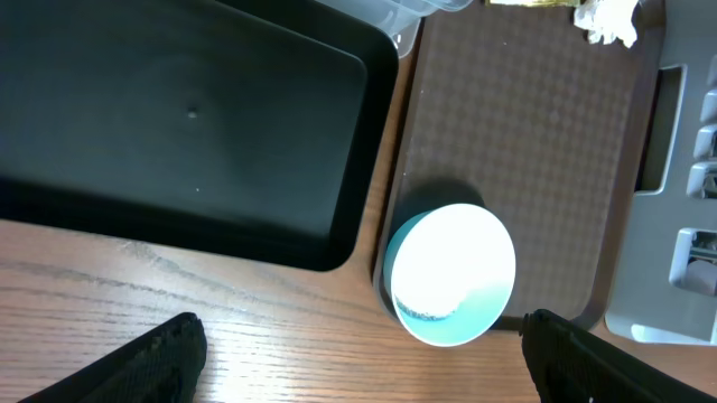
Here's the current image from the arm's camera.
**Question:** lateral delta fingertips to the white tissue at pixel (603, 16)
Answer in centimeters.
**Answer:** right 23.9 cm

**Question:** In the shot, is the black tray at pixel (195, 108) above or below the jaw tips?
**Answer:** above

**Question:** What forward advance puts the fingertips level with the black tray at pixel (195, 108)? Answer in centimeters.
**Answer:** 19.7 cm

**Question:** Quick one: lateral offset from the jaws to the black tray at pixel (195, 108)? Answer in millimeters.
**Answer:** left 121 mm

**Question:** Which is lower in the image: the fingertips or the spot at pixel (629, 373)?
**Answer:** the spot at pixel (629, 373)

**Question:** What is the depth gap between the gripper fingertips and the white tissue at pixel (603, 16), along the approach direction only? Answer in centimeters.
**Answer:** 33.1 cm

